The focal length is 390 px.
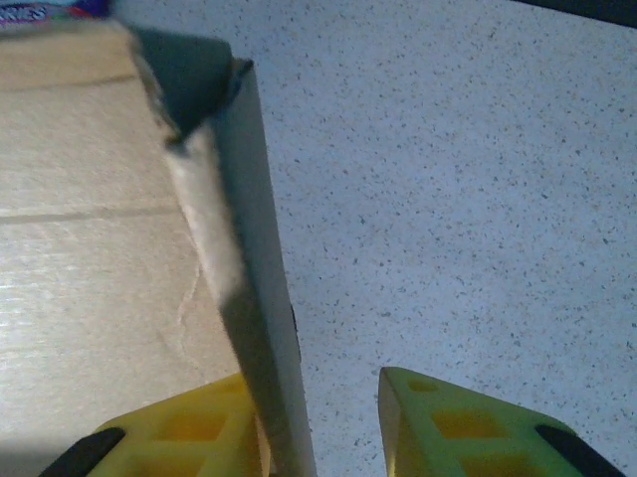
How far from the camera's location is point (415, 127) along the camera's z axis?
316 mm

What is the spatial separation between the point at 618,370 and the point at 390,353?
17.2 cm

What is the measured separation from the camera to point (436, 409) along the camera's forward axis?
7.0 cm

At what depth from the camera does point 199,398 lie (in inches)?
2.92

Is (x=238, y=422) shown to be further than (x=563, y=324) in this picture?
No

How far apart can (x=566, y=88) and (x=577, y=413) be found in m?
0.257

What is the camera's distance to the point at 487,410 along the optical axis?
2.70 inches

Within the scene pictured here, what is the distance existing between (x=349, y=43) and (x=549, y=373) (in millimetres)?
307

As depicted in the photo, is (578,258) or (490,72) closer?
(578,258)

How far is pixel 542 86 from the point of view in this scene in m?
0.319

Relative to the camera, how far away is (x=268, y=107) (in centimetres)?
32.0

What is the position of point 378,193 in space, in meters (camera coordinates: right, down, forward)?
(0.047, -0.039, 0.309)

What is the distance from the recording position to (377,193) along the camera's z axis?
0.309 meters

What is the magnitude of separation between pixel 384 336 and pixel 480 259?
95 millimetres

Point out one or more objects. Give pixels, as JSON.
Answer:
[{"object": "upright box wall", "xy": [249, 248]}]

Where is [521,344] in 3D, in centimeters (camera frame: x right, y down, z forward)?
(15.3, 7.7, 29.4)

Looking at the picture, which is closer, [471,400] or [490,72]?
[471,400]

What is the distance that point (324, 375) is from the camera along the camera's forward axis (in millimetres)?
293
